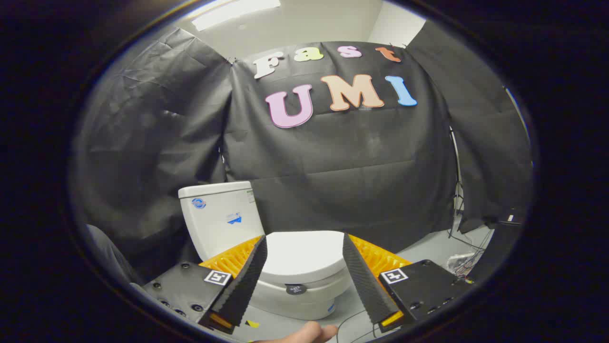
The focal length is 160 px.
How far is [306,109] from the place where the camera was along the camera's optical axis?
0.83m

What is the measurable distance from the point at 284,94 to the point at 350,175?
0.71 meters

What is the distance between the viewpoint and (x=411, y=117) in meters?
0.72

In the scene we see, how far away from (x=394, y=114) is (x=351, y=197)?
0.61 meters

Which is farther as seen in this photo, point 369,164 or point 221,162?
point 221,162

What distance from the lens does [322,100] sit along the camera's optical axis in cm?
80.3

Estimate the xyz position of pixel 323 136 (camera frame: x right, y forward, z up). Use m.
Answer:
(0.085, 0.825, 0.260)

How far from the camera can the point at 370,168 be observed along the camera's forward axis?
77.4 cm

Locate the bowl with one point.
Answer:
(295,300)

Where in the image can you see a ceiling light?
[233,10]

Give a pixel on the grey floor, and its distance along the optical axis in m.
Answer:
(418, 250), 0.700 m

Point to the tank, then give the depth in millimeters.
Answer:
(221, 216), 528 millimeters

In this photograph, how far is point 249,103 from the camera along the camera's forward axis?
2.984 feet

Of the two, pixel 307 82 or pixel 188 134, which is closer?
pixel 188 134

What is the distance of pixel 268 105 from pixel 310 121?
334 mm

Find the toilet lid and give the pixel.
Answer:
(304, 255)

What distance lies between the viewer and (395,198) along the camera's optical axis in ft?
2.48

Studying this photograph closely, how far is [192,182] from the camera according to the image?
2.114 ft

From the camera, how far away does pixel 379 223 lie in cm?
77.5

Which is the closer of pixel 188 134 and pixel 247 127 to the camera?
pixel 188 134

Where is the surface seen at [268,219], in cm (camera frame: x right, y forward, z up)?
(-24.1, 89.5, -28.9)

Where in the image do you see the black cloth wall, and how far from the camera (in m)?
(342, 171), 0.803 m

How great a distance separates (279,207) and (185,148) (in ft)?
2.23
